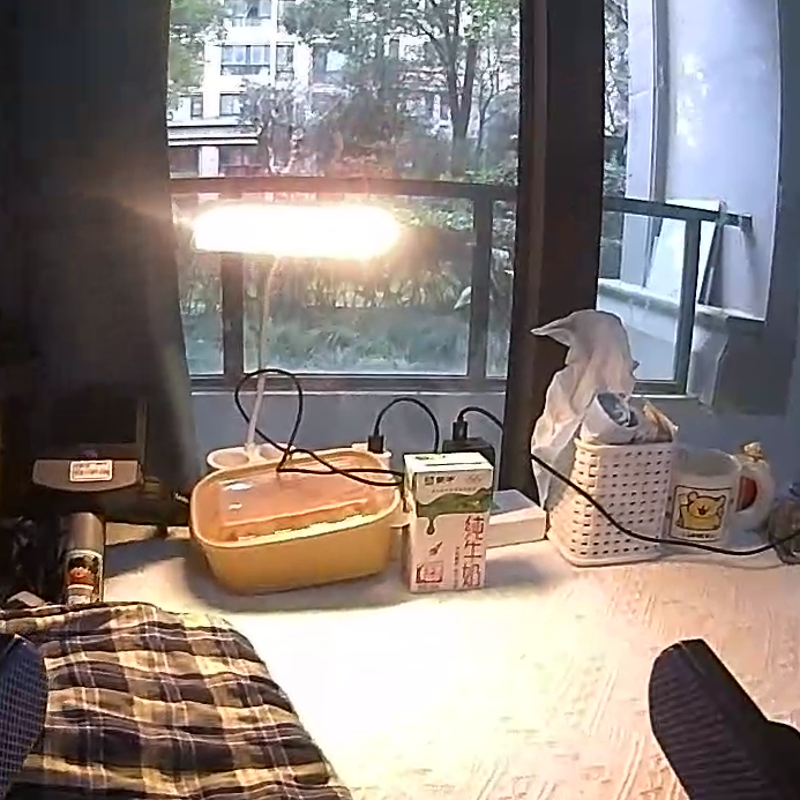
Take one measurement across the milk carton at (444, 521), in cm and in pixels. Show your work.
Real span ≈ 6.8 cm
Edge pixels: (406, 521), (488, 521)
Span in pixels = 488 − 406 = 82 px
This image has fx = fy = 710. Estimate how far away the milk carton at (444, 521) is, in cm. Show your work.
Depth = focal length × real span ÷ span in pixels = 710 × 6.8 ÷ 82 = 58.9 cm
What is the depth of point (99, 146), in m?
0.510
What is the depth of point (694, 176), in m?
2.431
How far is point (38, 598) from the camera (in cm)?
46.6
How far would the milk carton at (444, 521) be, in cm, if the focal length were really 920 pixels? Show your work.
Depth = focal length × real span ÷ span in pixels = 920 × 6.8 ÷ 82 = 76.3 cm
